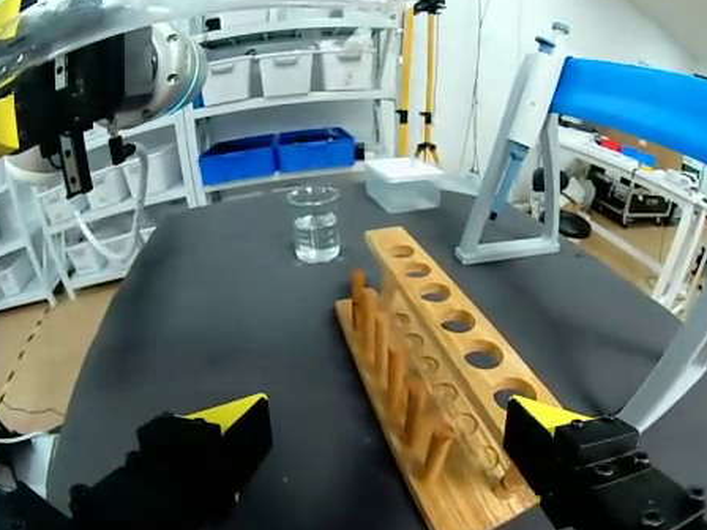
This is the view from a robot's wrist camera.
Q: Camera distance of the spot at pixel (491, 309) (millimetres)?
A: 323mm
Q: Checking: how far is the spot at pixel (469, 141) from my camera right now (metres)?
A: 2.442m
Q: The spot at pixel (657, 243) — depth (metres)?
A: 2.088m
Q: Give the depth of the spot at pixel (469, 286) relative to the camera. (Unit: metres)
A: 0.363m
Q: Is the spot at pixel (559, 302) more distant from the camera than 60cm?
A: No
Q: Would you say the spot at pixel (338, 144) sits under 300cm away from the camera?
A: Yes
